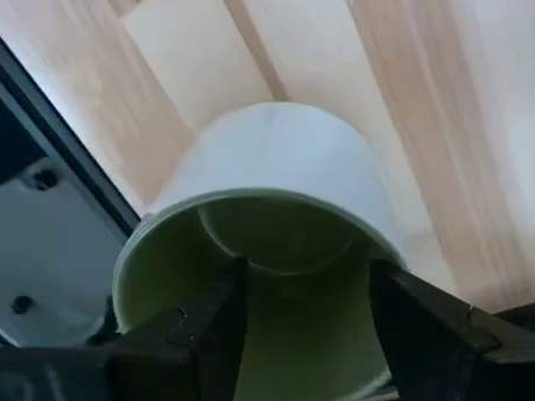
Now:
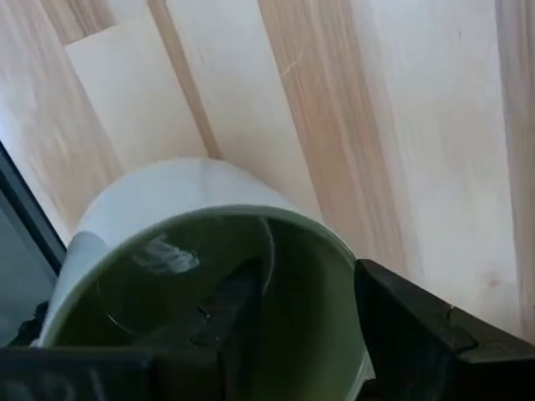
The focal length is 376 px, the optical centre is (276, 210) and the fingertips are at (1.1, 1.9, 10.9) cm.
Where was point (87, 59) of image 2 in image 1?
[144, 27]
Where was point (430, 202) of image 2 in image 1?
[525, 122]
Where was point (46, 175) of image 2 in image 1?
[119, 153]
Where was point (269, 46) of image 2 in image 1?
out of view
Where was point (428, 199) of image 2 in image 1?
[522, 118]
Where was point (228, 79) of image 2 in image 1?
[290, 18]
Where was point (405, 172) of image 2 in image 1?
[494, 92]
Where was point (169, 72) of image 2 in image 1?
[228, 23]
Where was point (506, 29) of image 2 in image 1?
out of view
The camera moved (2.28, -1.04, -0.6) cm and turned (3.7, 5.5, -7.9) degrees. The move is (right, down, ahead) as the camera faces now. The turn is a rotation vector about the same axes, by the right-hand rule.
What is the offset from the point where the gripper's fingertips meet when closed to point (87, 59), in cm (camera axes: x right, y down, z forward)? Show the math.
Same point in image 1: (144, 27)
Lens distortion: small
With the camera's turn undone = (144, 27) rotated by (-3.7, -5.5, 7.9) degrees = (132, 32)
Disparity in x = 132 - 87 = 45 px
Pixels from centre = 132 - 276 = -144 px
Depth = (focal length * move right - pixels from centre * move ahead) / disparity = (376 * 2.28 - (-144) * (-0.6)) / 45 = (857.28 - 86.4) / 45 = 770.88 / 45 = 17.1 cm
Right of the camera: about -8.7 cm
Down from the camera: about -7.0 cm
From the fingertips = (right, down, depth) - fingertips = (-8.7, -7.0, 17.1) - (1.1, 1.9, 10.9) = (-9.8, -8.9, 6.2) cm
Would the fingertips close on that exact spot? no
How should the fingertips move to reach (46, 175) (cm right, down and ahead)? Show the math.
Same point in image 1: (119, 153)
Lens distortion: small
With the camera's turn undone = (119, 153) rotated by (-3.7, -5.5, 7.9) degrees = (85, 151)
Disparity in x = 85 - 46 = 39 px
Pixels from centre = 85 - 276 = -191 px
Depth = (focal length * move right - pixels from centre * move ahead) / disparity = (376 * 2.28 - (-191) * (-0.6)) / 39 = (857.28 - 114.6) / 39 = 742.68 / 39 = 19.0 cm
Right of the camera = (x - centre x) * depth / focal length = (46 - 276) * 19.0 / 376 = -11.6 cm
Down from the camera = (y - centre y) * depth / focal length = (175 - 210) * 19.0 / 376 = -1.8 cm
From the fingertips = (right, down, depth) - fingertips = (-11.6, -1.8, 19.0) - (1.1, 1.9, 10.9) = (-12.7, -3.7, 8.1) cm
Would the fingertips close on that exact spot? no
